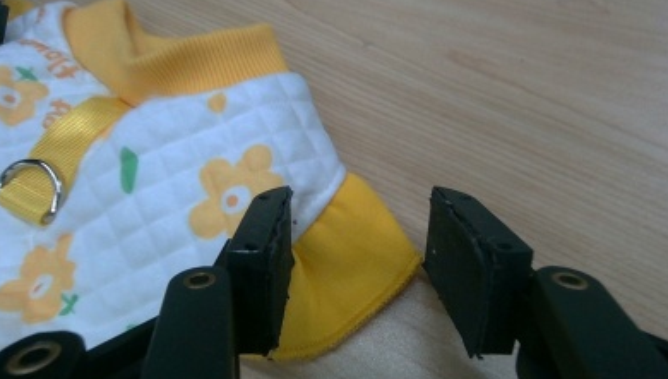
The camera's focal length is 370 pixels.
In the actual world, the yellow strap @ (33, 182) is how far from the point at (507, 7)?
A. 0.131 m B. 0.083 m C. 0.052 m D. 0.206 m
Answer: D.
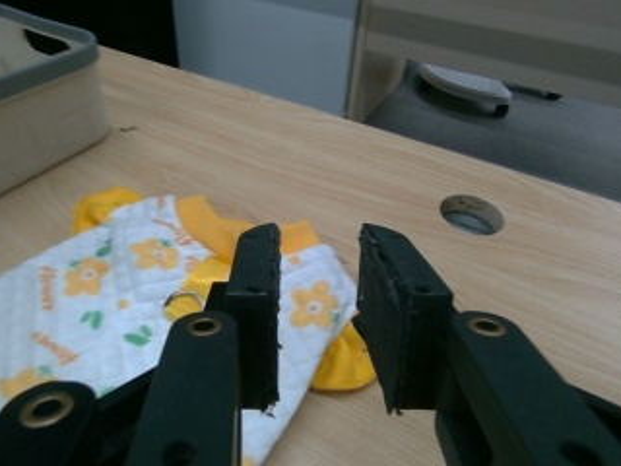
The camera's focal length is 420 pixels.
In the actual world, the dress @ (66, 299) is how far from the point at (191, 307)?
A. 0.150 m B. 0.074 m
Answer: B.
